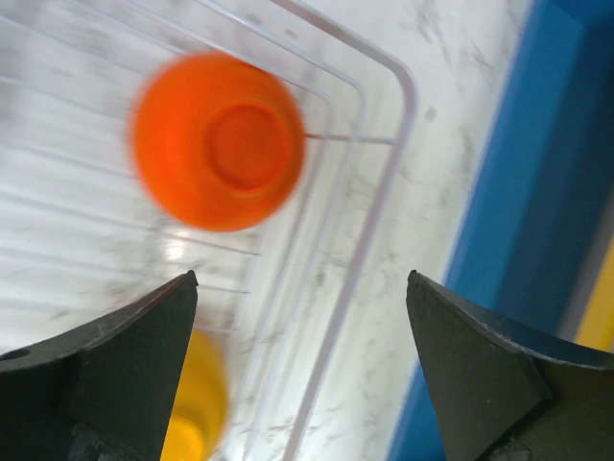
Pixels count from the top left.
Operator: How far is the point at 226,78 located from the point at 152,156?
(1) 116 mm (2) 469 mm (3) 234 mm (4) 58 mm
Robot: 4
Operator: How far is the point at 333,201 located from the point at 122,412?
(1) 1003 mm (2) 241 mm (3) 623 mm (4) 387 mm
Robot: 2
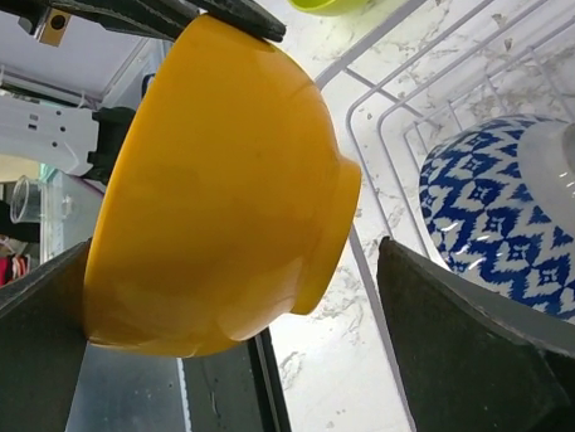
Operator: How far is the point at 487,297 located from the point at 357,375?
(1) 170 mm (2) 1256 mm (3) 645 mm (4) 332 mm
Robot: 4
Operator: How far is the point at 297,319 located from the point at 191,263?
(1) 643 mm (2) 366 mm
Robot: 2
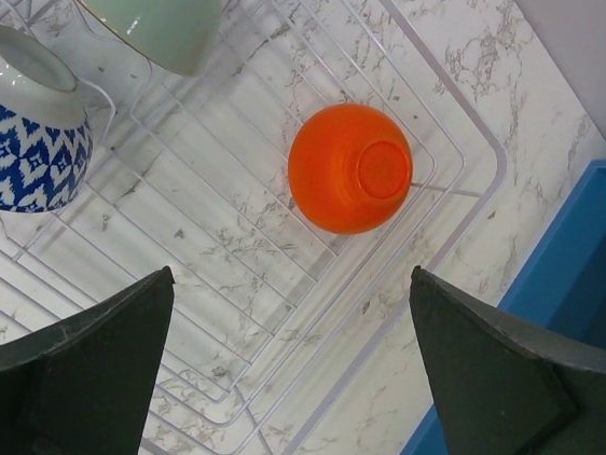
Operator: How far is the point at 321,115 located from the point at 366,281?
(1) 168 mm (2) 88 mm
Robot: 1
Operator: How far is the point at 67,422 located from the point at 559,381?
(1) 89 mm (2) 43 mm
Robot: 1
